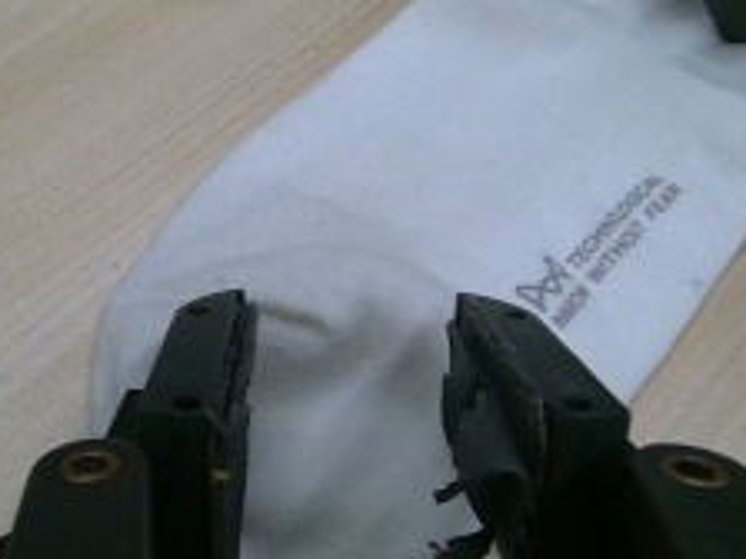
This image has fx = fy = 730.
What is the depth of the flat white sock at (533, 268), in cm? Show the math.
True size ≈ 8.3 cm
Opposite edges: (334, 70), (645, 380)
Apparent size = √((645 - 334)² + (380 - 70)²) = 439 px
Distance from the camera = focal length × true size / apparent size = 730 × 8.3 / 439 = 13.8 cm
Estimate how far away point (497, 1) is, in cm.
16.2
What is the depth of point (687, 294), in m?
0.130
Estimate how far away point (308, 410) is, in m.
0.098
